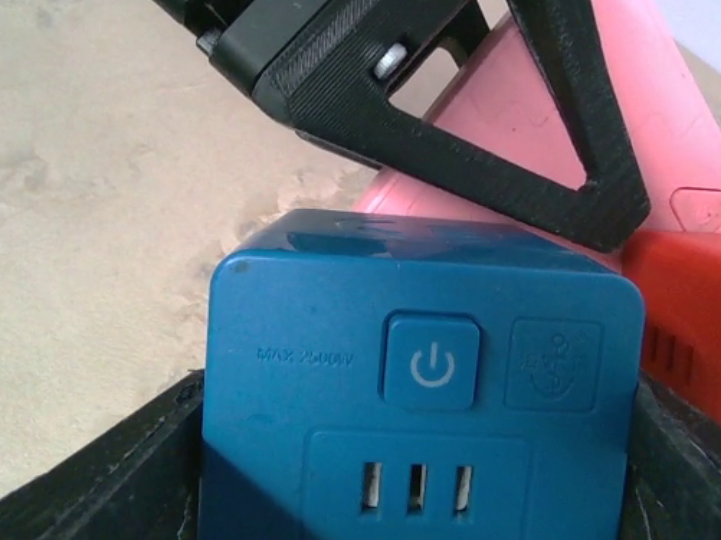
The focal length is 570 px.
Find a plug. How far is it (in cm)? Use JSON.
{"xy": [420, 380], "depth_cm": 7.2}
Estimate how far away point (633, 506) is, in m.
0.080
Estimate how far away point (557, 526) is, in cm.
7.6
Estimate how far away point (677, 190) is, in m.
0.135
